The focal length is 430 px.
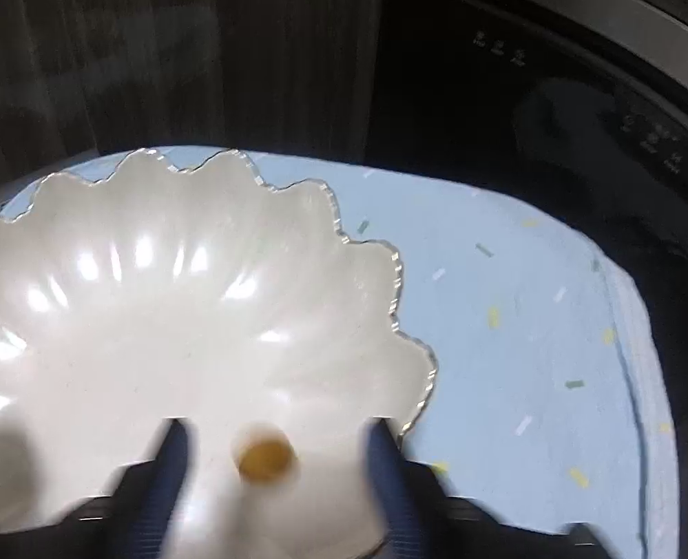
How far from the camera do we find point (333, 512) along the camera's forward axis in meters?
0.152

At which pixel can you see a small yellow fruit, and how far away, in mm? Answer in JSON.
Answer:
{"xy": [265, 458], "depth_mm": 187}

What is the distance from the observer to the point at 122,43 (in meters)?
0.387

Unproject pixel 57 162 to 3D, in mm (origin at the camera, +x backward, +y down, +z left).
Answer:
(-432, -157, 352)

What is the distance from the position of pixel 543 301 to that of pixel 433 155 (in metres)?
0.334

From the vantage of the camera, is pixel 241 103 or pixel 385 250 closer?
pixel 385 250

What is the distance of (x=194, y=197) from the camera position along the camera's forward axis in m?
0.252

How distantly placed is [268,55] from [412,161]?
252 mm

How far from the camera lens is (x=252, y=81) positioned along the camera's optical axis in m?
0.529

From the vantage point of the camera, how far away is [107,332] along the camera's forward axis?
225mm

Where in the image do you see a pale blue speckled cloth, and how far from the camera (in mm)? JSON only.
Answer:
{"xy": [513, 321], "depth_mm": 270}

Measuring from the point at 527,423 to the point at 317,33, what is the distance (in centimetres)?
54.3

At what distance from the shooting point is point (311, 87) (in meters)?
0.588

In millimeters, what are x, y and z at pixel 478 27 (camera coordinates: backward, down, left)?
(-397, -279, -160)

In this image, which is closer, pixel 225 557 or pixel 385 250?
pixel 225 557

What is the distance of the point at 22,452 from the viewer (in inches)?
6.44

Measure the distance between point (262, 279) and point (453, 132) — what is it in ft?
1.236

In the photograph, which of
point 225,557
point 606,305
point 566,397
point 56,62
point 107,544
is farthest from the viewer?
point 56,62

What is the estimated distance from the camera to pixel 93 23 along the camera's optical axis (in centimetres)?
34.7

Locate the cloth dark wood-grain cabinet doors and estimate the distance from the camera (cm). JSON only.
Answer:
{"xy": [65, 80], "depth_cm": 37.2}
